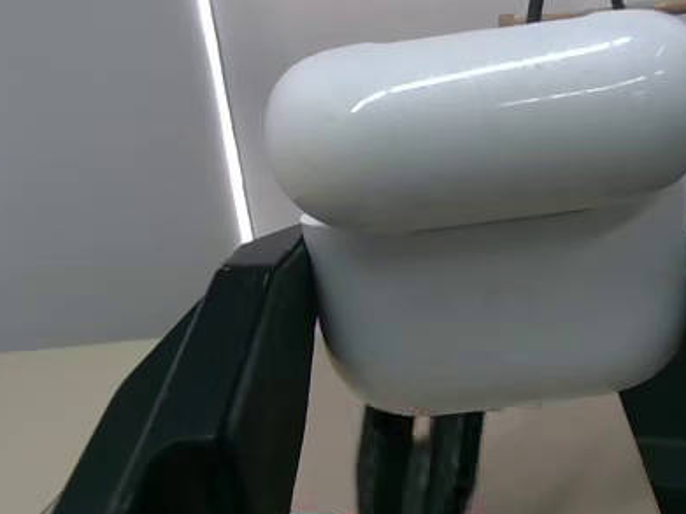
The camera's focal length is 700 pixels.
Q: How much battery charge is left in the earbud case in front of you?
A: Can't tell from the photo.
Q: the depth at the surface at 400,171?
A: about 7.5 centimetres
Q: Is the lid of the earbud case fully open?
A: No, it isn't fully open.
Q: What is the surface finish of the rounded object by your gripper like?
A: It is smooth and glossy, with bright streaks of light reflected near its top.
